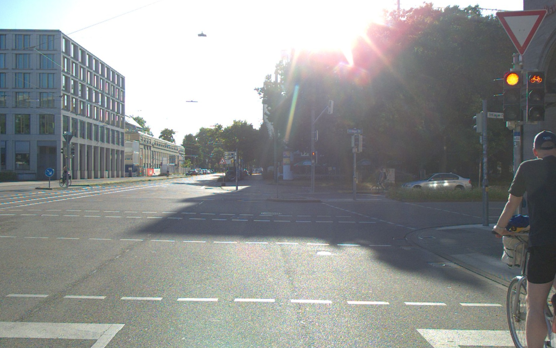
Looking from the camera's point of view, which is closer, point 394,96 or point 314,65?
point 394,96

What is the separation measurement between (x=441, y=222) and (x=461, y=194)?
377 inches

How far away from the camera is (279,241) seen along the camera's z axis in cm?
1166

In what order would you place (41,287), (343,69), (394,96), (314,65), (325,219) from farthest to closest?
(314,65), (343,69), (394,96), (325,219), (41,287)

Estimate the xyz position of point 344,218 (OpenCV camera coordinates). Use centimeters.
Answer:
(228, 145, 1733)

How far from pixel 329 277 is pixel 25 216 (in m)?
12.1

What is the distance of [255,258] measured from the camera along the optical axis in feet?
30.6

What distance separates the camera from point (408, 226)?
15190 millimetres

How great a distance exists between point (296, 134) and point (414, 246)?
117 feet

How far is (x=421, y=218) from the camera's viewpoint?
17.5 metres

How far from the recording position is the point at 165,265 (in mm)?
8295

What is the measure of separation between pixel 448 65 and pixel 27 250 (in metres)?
38.7

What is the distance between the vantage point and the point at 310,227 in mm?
14571

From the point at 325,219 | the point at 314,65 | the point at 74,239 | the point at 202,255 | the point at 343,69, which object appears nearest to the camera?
the point at 202,255

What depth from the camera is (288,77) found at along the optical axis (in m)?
50.1

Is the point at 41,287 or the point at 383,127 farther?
the point at 383,127

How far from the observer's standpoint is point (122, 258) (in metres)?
8.79

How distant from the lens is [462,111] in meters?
45.2

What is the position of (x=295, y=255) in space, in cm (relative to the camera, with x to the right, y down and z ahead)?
(33, 148, 961)

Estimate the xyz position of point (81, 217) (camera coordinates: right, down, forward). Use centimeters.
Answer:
(-621, 131, 1588)

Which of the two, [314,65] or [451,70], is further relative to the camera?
[314,65]

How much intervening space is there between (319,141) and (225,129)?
30344 millimetres

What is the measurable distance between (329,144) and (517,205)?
4104 cm
